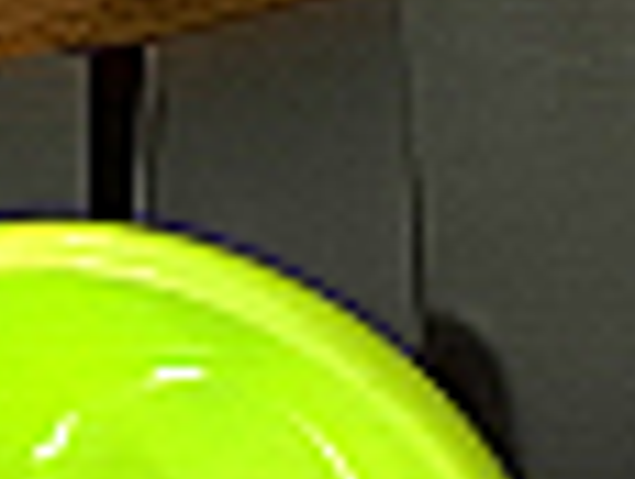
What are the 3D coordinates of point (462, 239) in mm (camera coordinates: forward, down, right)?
(451, 0, 66)

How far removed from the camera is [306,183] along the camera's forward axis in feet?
1.82

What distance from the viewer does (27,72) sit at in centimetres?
62.7

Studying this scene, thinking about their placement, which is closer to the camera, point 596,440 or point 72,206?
point 596,440

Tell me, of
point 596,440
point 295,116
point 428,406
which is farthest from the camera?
point 295,116

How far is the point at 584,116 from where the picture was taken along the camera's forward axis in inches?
17.18

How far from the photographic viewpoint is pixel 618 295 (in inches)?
16.44

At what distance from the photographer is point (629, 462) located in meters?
0.40

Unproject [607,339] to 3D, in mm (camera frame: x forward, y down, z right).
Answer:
(416, 42, 122)

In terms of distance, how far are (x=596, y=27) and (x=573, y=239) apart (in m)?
0.10

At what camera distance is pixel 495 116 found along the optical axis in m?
0.46

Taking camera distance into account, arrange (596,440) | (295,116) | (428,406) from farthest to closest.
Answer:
(295,116) → (596,440) → (428,406)

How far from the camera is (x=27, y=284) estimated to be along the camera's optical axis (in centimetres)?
14.2

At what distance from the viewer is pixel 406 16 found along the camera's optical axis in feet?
1.61

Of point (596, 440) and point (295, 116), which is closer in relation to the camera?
point (596, 440)

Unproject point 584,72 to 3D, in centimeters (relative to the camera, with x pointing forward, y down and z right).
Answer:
(44.0, -7.4, 11.9)

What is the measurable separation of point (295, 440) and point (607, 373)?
0.950ft

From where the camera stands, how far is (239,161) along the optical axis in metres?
0.59

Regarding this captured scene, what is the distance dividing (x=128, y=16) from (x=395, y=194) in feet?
0.96

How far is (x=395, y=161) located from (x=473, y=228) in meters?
0.09

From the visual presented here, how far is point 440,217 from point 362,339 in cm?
31.7

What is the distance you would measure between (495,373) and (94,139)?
0.29 metres
